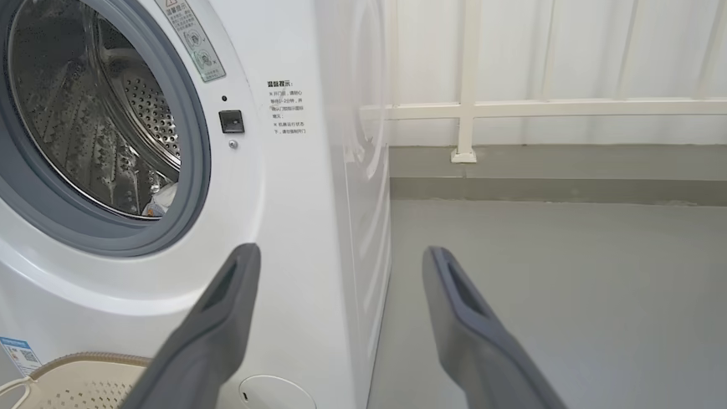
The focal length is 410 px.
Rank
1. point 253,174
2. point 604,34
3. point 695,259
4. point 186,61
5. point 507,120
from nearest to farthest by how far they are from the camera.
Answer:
1. point 186,61
2. point 253,174
3. point 695,259
4. point 604,34
5. point 507,120

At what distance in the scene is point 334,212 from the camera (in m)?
0.368

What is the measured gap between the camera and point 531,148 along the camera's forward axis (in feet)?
3.926

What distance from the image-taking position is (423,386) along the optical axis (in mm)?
624

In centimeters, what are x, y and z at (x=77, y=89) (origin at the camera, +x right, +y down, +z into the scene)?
(-39.9, -16.1, 53.4)

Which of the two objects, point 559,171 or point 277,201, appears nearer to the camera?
point 277,201

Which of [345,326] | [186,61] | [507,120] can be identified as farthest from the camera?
[507,120]

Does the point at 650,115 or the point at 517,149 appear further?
the point at 517,149

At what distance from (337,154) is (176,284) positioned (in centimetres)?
26.0

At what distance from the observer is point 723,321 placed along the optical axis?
27.72 inches

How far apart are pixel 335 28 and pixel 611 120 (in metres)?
1.052

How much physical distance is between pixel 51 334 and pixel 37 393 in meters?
0.076

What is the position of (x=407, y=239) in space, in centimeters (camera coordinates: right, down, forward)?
(9.7, 8.1, 97.2)

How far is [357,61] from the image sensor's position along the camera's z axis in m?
0.435

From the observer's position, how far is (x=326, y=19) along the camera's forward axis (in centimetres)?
31.3

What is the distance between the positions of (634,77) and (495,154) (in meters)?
0.363

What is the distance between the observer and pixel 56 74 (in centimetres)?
49.8

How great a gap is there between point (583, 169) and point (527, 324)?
53.4cm

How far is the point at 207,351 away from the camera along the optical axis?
2.79 inches

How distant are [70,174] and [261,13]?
391mm

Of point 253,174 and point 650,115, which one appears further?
point 650,115

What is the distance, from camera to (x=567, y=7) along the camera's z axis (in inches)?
37.64

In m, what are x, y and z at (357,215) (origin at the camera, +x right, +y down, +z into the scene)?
(-0.008, 0.012, 0.467)
